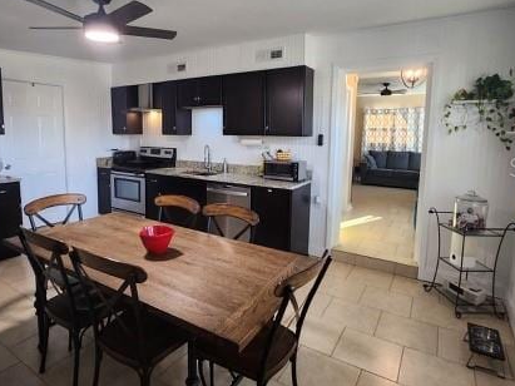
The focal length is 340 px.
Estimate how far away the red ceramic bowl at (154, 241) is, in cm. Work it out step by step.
Endpoints: (139, 234), (174, 234)
True span ≈ 20.4 cm
Span in pixels = 174 - 139 = 35 px
Distance = focal length × true span / span in pixels = 340 × 20.4 / 35 = 198.2 cm
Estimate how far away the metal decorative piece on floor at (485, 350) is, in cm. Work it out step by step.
Endpoints: (467, 323), (505, 377)
True span ≈ 43.6 cm
Span in pixels = √((505 - 467)² + (377 - 323)²) = 66 px
Distance = focal length × true span / span in pixels = 340 × 43.6 / 66 = 224.6 cm
